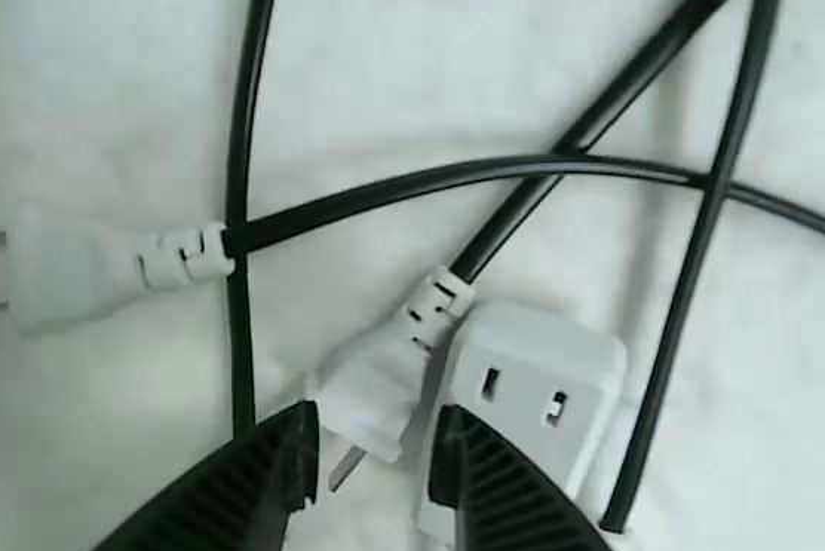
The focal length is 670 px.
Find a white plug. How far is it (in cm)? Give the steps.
Location: (74, 274)
Endpoints: (9, 276), (221, 231)
Span in the image = √((221 − 9)² + (276 − 231)²) = 217 px
Physical span ≈ 4.2 cm
Depth = focal length × physical span / span in the image = 670 × 4.2 / 217 = 13.0 cm
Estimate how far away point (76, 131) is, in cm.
11.8
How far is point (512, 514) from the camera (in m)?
0.10
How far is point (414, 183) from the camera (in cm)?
12.0
